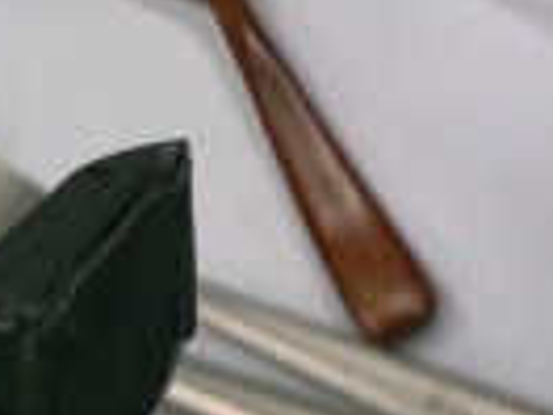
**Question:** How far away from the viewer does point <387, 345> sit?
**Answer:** Approximately 6.4 inches.

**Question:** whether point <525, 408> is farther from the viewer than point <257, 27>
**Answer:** No.

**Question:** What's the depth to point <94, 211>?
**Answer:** Approximately 3.3 inches.

